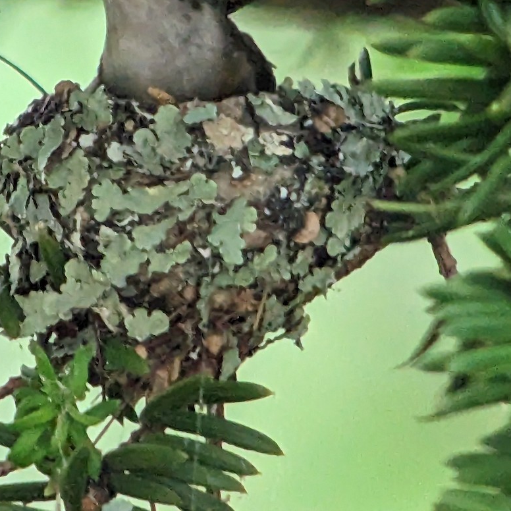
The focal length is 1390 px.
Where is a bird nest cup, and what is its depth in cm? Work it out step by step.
Position in the image: (183, 222)
Edges: (9, 263), (392, 172)
Span in pixels = √((392 - 9)² + (263 - 172)²) = 394 px
Physical span ≈ 4.7 cm
Depth = focal length · physical span / span in pixels = 1390 · 4.7 / 394 = 16.6 cm
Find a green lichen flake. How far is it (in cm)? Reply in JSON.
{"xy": [232, 230], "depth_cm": 16.4}
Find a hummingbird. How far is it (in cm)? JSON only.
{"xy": [159, 12], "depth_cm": 19.1}
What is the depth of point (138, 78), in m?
0.189
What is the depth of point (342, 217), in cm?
16.6
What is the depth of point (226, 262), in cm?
16.3
